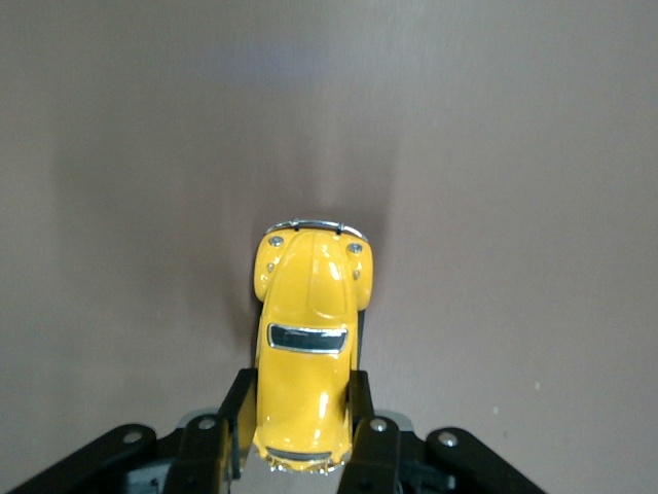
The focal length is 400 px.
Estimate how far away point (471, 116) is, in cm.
16.9
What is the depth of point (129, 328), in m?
0.17
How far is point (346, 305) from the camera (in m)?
0.15
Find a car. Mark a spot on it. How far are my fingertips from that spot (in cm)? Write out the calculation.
Where the fingertips would meet: at (305, 393), depth ~ 16.4 cm
Car: at (306, 341), depth ~ 14.7 cm
Ahead = object depth - fingertip depth = 14.7 - 16.4 = -1.7 cm
Right of the fingertips ~ 0.2 cm
Down from the fingertips ~ -2.6 cm
Distance = sqrt(ahead**2 + right**2 + down**2) = sqrt((-1.7)**2 + 0.2**2 + (-2.6)**2) = 3.1 cm
